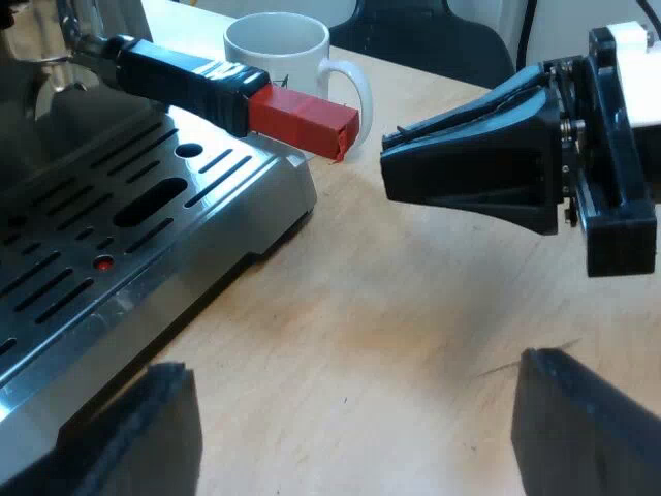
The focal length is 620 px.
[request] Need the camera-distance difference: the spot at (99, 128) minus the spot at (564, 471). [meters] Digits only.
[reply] 0.332
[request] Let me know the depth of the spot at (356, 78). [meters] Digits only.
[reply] 0.472
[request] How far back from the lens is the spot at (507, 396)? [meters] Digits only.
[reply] 0.355
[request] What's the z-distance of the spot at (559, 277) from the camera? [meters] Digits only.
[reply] 0.430
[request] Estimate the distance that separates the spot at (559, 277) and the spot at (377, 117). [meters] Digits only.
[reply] 0.241
